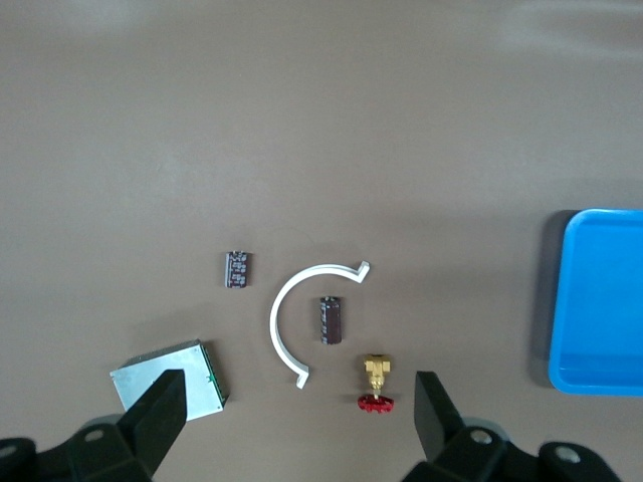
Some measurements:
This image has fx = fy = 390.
Q1. Is the dark cylindrical electrolytic capacitor at pixel <332, 317> less than 0.21 m away from where the picture was taken?
A1. no

Q2. The red handle at pixel <376, 405> — depth? Roughly is fine.
A2. 0.54 m

Q3. How far does the spot at <453, 416> lie from the point of view of this shot? Roughly is fine.
A3. 0.12 m

Q4. Estimate depth: the spot at <300, 291>. Roughly is fine.
A4. 0.55 m

Q5. Distance of the bright blue tray at pixel <563, 302> relative to the red handle at pixel <376, 405>? Roughly is fine.
A5. 0.29 m

